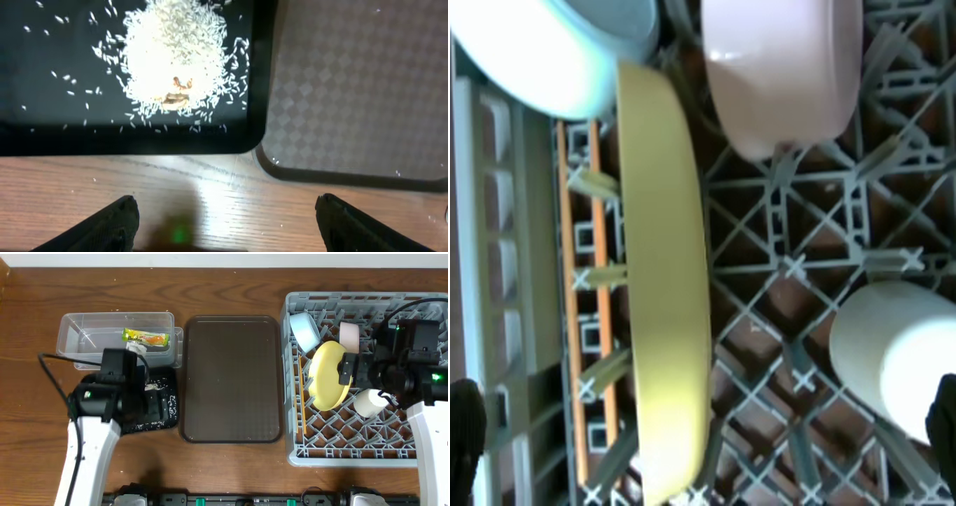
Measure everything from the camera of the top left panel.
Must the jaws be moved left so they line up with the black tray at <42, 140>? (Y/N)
Y
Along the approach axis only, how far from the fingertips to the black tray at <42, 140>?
121 mm
